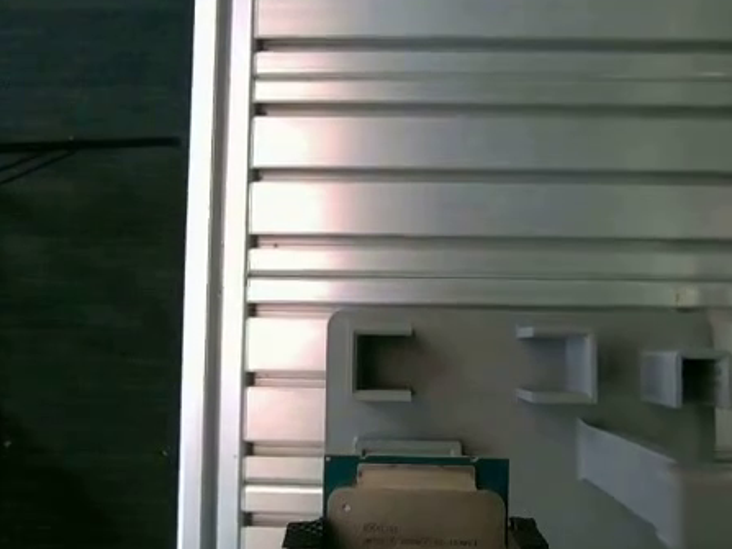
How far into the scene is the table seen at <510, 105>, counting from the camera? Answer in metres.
0.39 metres.
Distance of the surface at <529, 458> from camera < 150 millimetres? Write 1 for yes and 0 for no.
0
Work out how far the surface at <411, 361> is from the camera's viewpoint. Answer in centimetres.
37 centimetres.
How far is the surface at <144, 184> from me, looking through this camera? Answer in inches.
50 inches.
